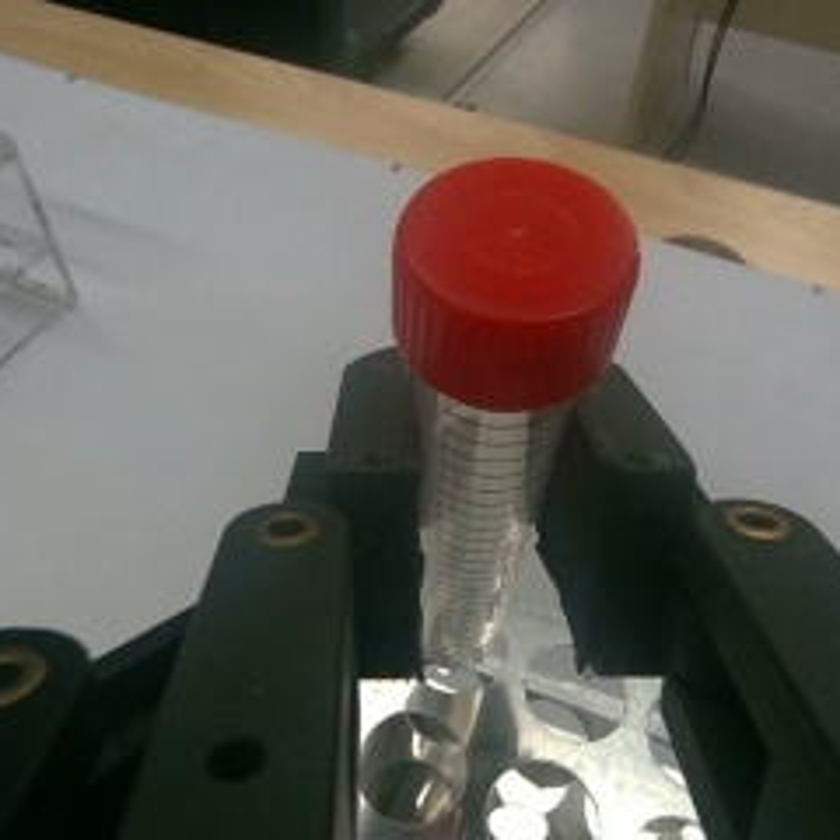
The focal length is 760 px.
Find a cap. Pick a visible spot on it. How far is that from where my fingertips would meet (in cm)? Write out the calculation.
Where the fingertips would meet: pixel (482, 478), depth ≈ 11.2 cm
Cap: pixel (512, 243), depth ≈ 6.0 cm
Forward = object depth - fingertip depth = 6.0 - 11.2 = -5.2 cm
Right of the fingertips ≈ -0.2 cm
Down from the fingertips ≈ -2.2 cm
Distance = √(forward² + right² + down²) = √((-5.2)² + (-0.2)² + (-2.2)²) = 5.6 cm
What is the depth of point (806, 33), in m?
1.27
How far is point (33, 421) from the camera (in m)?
0.27
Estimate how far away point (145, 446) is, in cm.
26.1
